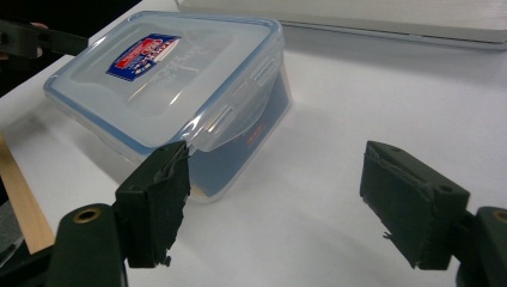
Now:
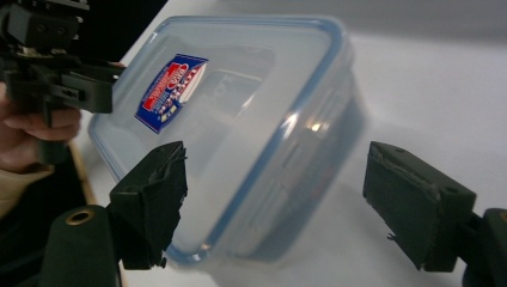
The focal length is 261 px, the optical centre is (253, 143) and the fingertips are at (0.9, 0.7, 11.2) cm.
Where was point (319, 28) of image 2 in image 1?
[264, 24]
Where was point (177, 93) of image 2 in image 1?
[151, 56]
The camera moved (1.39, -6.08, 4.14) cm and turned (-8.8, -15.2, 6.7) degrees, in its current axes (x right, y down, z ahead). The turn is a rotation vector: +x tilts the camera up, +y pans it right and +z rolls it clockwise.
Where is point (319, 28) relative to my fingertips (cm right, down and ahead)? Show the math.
Match in image 1: (264, 24)
Lens distortion: small
Without the rotation = (264, 24) rotated by (8.8, 15.2, -6.7) degrees = (321, -40)
Parallax in y = -40 - 28 = -68 px
Pixels from centre = -40 - 143 = -183 px
Depth = (focal length × move down - pixels from centre × move ahead) / parallax = (261 × (-6.08) - (-183) × 4.14) / (-68) = (-1586.88 - (-757.62)) / (-68) = -829.26 / (-68) = 12.2 cm
Right of the camera = (x - centre x) × depth / focal length = (319 - 253) × 12.2 / 261 = 3.1 cm
Down from the camera = (y - centre y) × depth / focal length = (28 - 143) × 12.2 / 261 = -5.4 cm
From the fingertips = (right, down, depth) - fingertips = (3.1, -5.4, 12.2) - (0.9, 0.7, 11.2) = (2.2, -6.1, 1.0) cm
Between the fingers? no
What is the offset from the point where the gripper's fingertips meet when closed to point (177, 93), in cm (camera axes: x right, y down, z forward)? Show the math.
Match in image 1: (151, 56)
Lens distortion: small
Without the rotation = (151, 56) rotated by (8.8, 15.2, -6.7) degrees = (210, 25)
Parallax in y = 25 - 93 = -68 px
Pixels from centre = 25 - 143 = -118 px
Depth = (focal length × move down - pixels from centre × move ahead) / parallax = (261 × (-6.08) - (-118) × 4.14) / (-68) = (-1586.88 - (-488.52)) / (-68) = -1098.36 / (-68) = 16.2 cm
Right of the camera = (x - centre x) × depth / focal length = (177 - 253) × 16.2 / 261 = -4.7 cm
Down from the camera = (y - centre y) × depth / focal length = (93 - 143) × 16.2 / 261 = -3.1 cm
From the fingertips = (right, down, depth) - fingertips = (-4.7, -3.1, 16.2) - (0.9, 0.7, 11.2) = (-5.6, -3.8, 5.0) cm
Between the fingers? no
